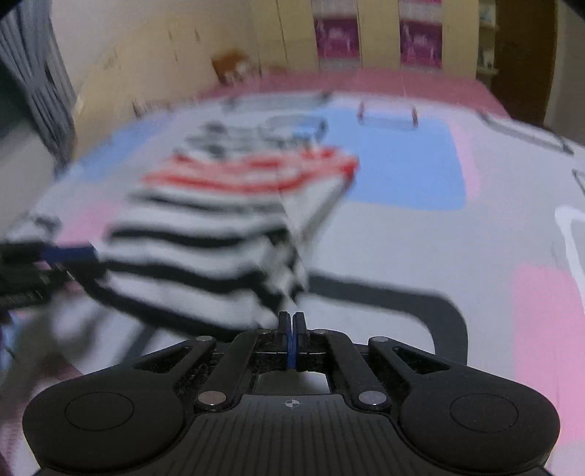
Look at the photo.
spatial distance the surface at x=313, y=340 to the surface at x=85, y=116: 131.1 centimetres.
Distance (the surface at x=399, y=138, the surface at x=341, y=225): 19.7 centimetres.
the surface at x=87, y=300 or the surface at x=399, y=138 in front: The surface at x=87, y=300.
